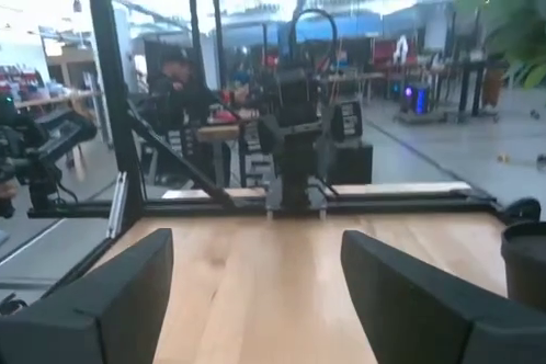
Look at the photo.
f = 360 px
The lateral correction needed for the plant pot near 539,263 is to the right.
Ignoring sideways offset, the plant pot near 539,263 is ahead of the fingertips along the approach axis by 0.199 meters.
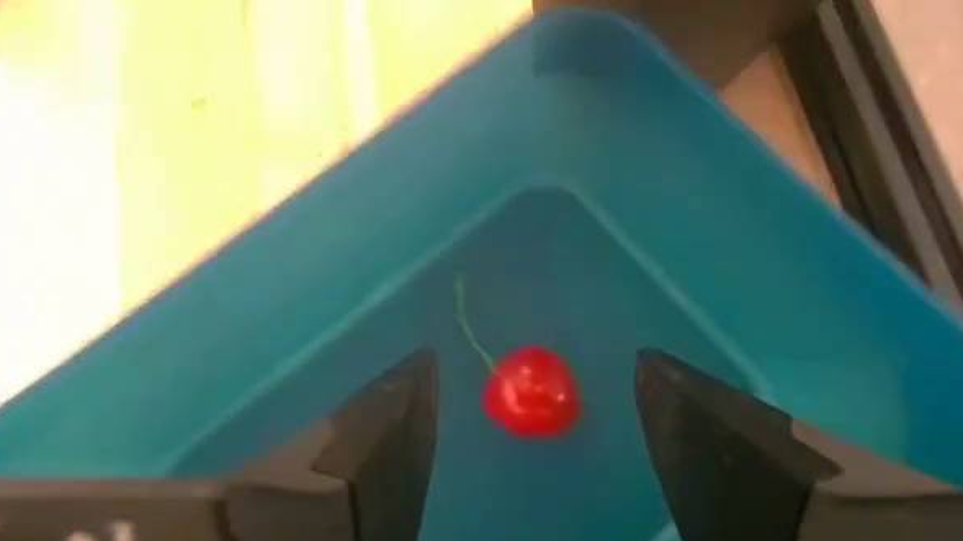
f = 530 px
Ignoring sideways offset, the red cherry is ahead of the fingertips along the approach axis by 0.044 meters.
